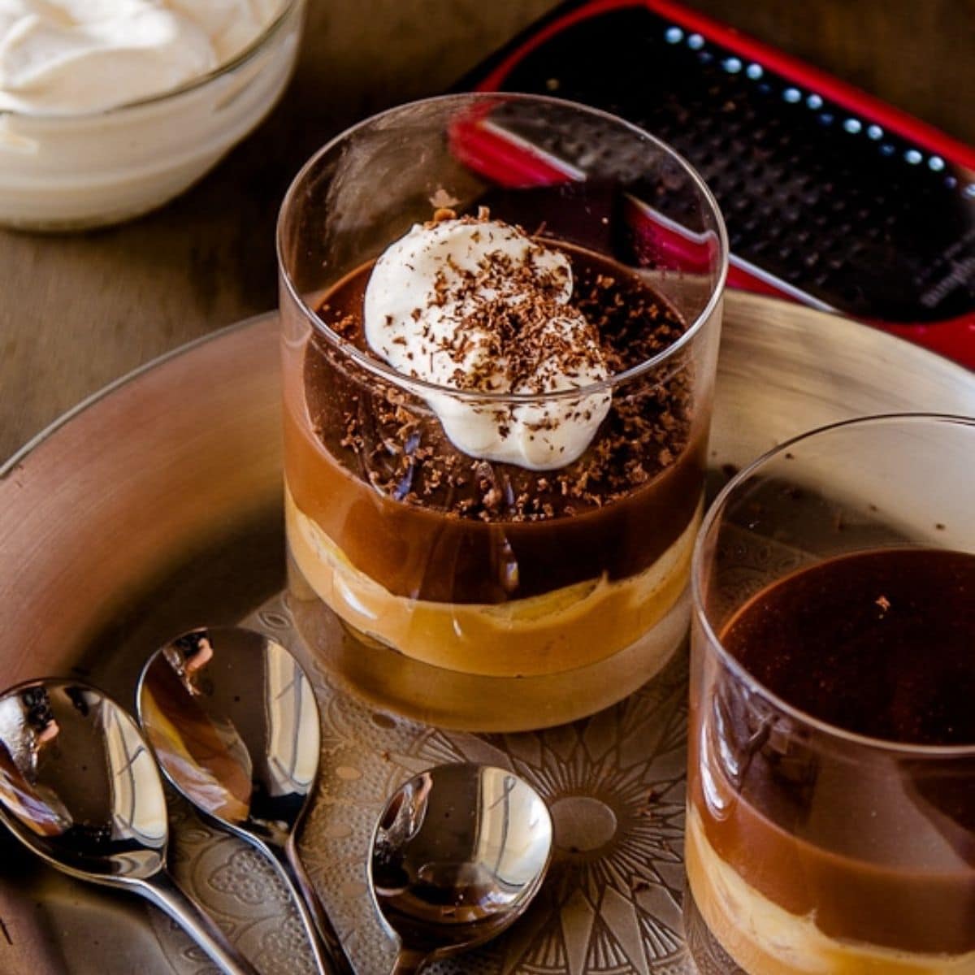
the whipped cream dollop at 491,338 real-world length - 0.051 m.
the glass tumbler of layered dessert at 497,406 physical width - 0.077 m.
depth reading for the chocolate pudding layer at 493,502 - 0.435 m.
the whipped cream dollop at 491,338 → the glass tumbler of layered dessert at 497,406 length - 0.023 m.
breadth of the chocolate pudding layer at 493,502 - 0.074 m.
